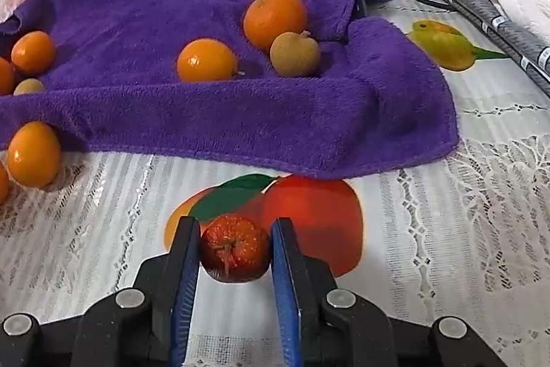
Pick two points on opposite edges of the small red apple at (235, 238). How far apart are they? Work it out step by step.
Physical span ≈ 2.2 cm
Edges: (235, 214), (235, 282)
Apparent span = 282 − 214 = 68 px
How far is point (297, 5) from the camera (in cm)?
21.0
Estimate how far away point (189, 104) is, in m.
0.167
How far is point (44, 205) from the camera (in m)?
0.179
